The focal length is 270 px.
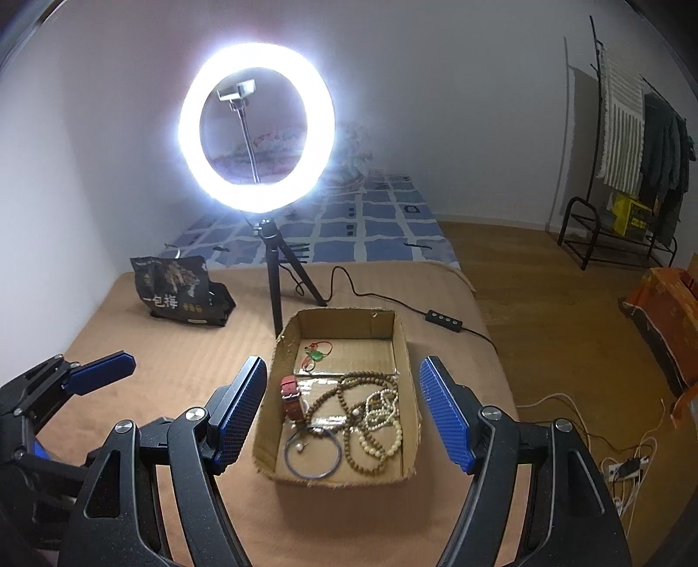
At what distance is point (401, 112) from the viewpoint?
4.147 feet

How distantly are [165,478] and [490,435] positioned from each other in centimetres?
39.9

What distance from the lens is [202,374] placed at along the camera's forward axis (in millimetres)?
393

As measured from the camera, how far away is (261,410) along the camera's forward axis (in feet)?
0.920

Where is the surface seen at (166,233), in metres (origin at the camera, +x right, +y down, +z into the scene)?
(-0.692, -0.223, 0.873)

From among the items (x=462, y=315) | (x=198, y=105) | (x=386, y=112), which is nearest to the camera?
(x=198, y=105)

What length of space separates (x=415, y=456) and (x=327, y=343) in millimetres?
248

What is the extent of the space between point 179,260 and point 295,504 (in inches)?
17.15

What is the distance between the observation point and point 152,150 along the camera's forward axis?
70.6cm

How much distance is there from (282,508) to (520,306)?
3.665 ft

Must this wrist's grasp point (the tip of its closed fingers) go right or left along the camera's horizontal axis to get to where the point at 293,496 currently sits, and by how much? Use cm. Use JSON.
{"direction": "left", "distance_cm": 6.0}

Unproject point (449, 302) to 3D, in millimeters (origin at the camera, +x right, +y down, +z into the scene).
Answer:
(218, 25, 518)

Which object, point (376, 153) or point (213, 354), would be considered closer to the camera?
point (213, 354)

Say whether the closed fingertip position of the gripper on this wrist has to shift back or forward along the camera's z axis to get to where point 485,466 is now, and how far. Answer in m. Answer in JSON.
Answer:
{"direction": "back", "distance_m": 0.077}

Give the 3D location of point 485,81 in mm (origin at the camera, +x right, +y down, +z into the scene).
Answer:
(840, -1228, 1051)

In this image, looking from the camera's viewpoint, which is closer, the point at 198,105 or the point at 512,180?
the point at 198,105

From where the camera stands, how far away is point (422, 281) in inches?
22.68

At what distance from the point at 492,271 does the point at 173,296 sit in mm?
1304

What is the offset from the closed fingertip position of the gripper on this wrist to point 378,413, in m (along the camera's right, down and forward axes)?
(0.044, 0.122, 0.190)

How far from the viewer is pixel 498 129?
122.9 centimetres

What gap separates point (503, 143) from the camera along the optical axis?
4.192 ft

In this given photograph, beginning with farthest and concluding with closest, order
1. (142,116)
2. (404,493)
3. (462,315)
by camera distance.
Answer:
(142,116)
(462,315)
(404,493)

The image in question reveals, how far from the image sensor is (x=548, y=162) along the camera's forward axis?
4.171 ft

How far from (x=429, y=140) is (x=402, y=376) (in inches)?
58.19

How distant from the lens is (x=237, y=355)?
1.406ft

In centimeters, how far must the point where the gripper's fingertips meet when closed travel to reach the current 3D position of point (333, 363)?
28.4

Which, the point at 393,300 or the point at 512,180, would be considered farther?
the point at 512,180
